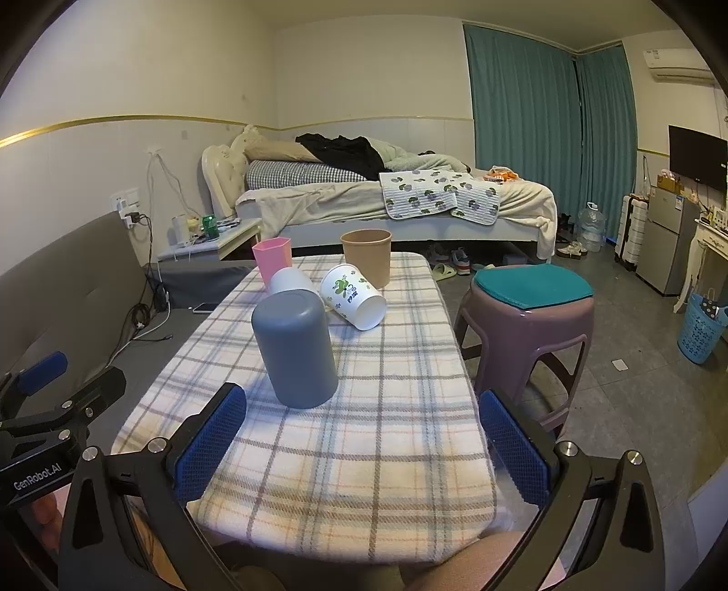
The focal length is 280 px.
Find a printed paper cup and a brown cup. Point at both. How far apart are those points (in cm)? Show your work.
Printed paper cup: at (353, 296), depth ~ 35.3 cm
Brown cup: at (366, 257), depth ~ 44.8 cm
Offset in the image plane ~ 6.8 cm
Depth offset = 44.8 - 35.3 = 9.5 cm
Distance = sqrt(offset in the image plane**2 + depth offset**2) = sqrt(6.8**2 + 9.5**2) = 11.7 cm
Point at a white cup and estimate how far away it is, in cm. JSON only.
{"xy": [291, 281], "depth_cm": 36.5}
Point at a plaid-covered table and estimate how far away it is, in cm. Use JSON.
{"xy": [364, 432], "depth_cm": 23.1}
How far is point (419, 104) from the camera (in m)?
2.318
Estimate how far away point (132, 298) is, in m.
0.749
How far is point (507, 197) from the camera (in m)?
1.351
